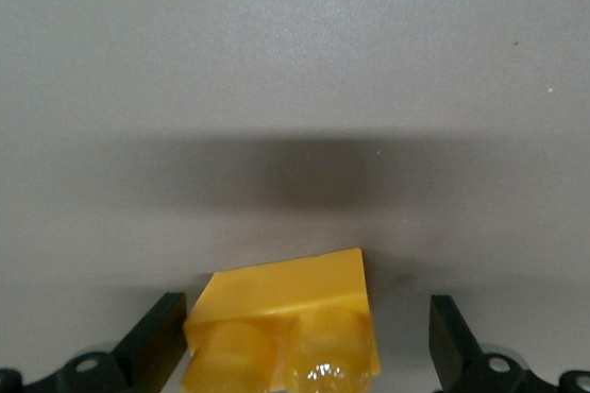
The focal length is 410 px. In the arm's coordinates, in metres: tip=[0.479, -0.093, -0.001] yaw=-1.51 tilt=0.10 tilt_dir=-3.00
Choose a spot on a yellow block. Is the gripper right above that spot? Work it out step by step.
Yellow block: at (285, 335)
Going straight down, the gripper lands at: (310, 303)
Gap right in the image ≈ -0.006 m
Gap up in the image ≈ 0.007 m (measured parallel to the ground, though from here the point appears below the landing spot)
Image right, in the arm's axes = (cos(yaw), sin(yaw)) = (cos(-1.51), sin(-1.51)) = (0.061, -0.998)
Image up, in the arm's axes = (-sin(yaw), cos(yaw)) = (0.998, 0.061)
Move = gap right · image right + gap up · image up = -0.006 · (0.061, -0.998) + 0.007 · (0.998, 0.061) = (0.007, 0.006) m
Target = tip + move = (0.479, -0.093) + (0.007, 0.006) = (0.486, -0.087) m
Distance to move = √(0.007² + 0.006²) = 0.009 m
Lined up (within 0.02 m)? 0.009 < 0.02, so yes
